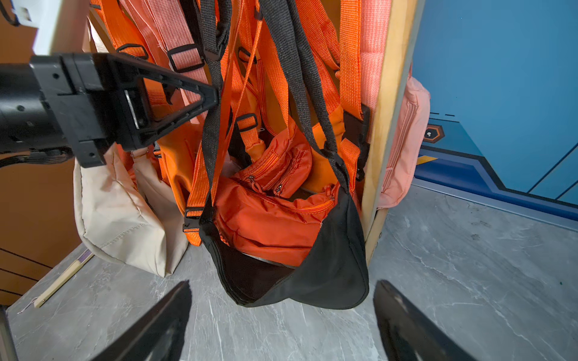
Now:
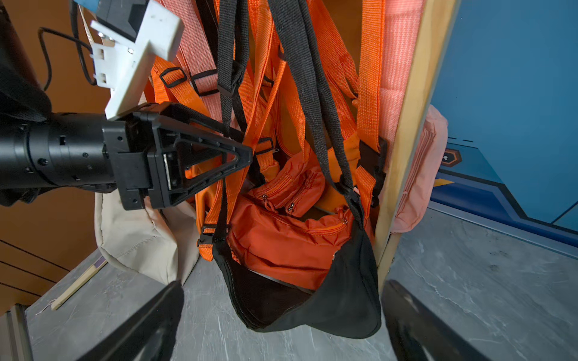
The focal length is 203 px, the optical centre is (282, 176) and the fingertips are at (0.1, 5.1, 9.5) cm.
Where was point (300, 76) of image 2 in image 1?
[279, 32]
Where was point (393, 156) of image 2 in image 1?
[375, 121]
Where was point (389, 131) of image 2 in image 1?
[371, 98]
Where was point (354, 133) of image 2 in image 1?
[338, 106]
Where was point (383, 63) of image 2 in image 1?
[362, 24]
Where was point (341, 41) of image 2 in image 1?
[322, 7]
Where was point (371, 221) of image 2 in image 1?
[357, 194]
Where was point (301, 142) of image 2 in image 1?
[285, 118]
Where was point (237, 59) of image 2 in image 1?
[221, 18]
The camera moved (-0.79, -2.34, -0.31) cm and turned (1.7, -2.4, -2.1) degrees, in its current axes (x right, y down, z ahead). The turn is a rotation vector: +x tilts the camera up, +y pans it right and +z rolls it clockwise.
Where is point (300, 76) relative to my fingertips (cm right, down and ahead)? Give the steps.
In image 1: (279, 32)
Lens distortion: small
With the camera's turn undone = (279, 32) rotated by (-1.7, 2.4, 2.1) degrees = (293, 41)
Shift in y = 41 − 76 = -35 px
Pixels from centre = 41 − 176 = -135 px
Depth = (focal length × move down − pixels from centre × move ahead) ÷ shift = (203 × (-2.34) − (-135) × (-0.31)) ÷ (-35) = (-475.02 − 41.85) ÷ (-35) = -516.87 ÷ (-35) = 14.8 cm
Right of the camera ≈ 1.3 cm
Down from the camera ≈ -6.8 cm
Offset = (right, down, depth) − fingertips = (1.3, -6.8, 14.8) − (0.1, 5.1, 9.5) = (1.2, -11.9, 5.3) cm
Between the fingers? no
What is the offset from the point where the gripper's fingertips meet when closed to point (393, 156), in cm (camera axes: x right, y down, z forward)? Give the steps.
In image 1: (375, 121)
Lens distortion: small, but non-square pixels can throw off triangulation
Depth ≈ 20.5 cm
Right of the camera = (x − centre x) × depth ÷ focal length = (393 − 282) × 20.5 ÷ 203 = 11.2 cm
Down from the camera = (y − centre y) × depth ÷ focal length = (156 − 176) × 20.5 ÷ 203 = -2.0 cm
Offset = (right, down, depth) − fingertips = (11.2, -2.0, 20.5) − (0.1, 5.1, 9.5) = (11.1, -7.1, 11.0) cm
Between the fingers? no
